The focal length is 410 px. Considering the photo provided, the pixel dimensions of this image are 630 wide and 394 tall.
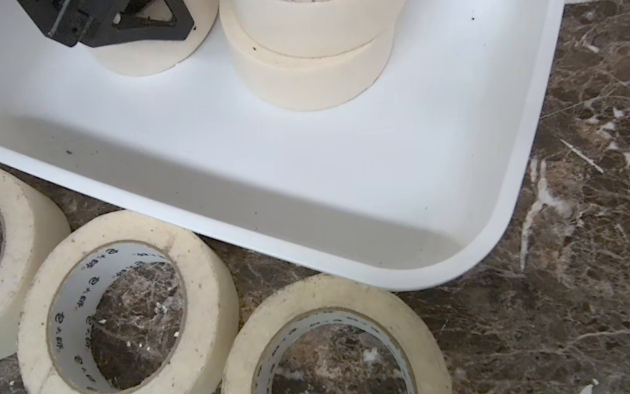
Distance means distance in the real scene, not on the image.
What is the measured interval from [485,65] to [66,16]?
0.251 meters

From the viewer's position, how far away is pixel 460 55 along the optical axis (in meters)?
0.301

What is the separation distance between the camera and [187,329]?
8.30 inches

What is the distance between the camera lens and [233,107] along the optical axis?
0.306m

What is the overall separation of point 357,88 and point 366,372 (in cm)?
17.0

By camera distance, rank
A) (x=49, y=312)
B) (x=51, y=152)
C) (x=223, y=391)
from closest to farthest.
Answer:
(x=223, y=391)
(x=49, y=312)
(x=51, y=152)

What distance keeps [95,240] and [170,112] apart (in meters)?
0.110

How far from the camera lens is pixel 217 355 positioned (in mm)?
212

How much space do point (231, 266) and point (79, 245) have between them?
0.290ft

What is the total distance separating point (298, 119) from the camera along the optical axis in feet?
0.969

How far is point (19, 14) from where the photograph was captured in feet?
1.013

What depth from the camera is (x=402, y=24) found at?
1.038 feet

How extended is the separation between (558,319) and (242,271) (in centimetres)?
18.6

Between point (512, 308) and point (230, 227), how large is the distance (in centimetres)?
16.4

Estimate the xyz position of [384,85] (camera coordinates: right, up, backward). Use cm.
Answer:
(4.8, 7.0, -29.8)

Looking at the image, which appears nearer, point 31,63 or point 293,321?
point 293,321

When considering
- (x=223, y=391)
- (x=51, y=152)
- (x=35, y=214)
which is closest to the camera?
(x=223, y=391)

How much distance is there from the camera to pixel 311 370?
23.0 centimetres

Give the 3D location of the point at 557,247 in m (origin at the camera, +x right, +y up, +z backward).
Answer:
(0.143, -0.029, -0.242)

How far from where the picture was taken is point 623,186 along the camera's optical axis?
0.826 feet

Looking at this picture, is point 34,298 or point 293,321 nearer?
point 293,321

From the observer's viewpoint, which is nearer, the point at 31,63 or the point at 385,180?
the point at 385,180

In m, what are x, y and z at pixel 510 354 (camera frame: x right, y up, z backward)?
(0.109, -0.081, -0.221)
